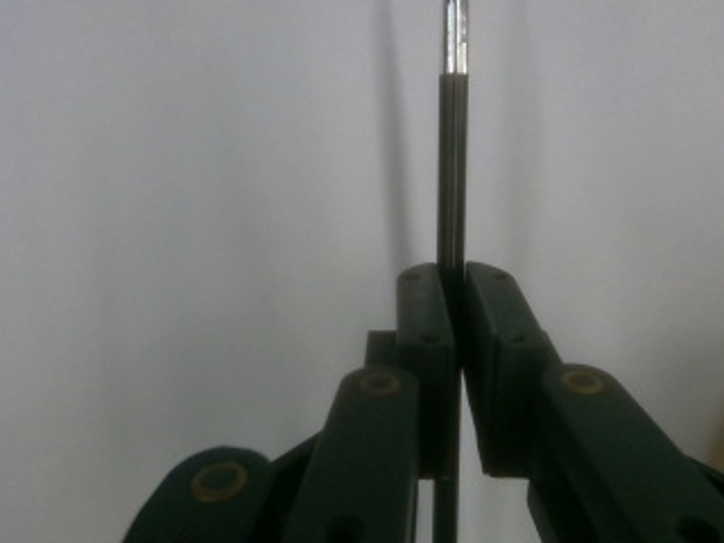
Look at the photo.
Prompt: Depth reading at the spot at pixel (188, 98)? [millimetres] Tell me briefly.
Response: Estimated at 147 millimeters.

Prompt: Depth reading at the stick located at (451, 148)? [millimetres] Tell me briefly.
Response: Estimated at 92 millimeters.

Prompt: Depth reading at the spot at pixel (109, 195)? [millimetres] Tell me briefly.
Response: Estimated at 147 millimeters.

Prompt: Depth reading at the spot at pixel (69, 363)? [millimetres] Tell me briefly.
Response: Estimated at 144 millimeters.

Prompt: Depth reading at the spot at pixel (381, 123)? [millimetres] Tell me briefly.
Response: Estimated at 145 millimeters.

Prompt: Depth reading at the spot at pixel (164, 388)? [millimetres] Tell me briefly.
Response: Estimated at 143 millimeters.

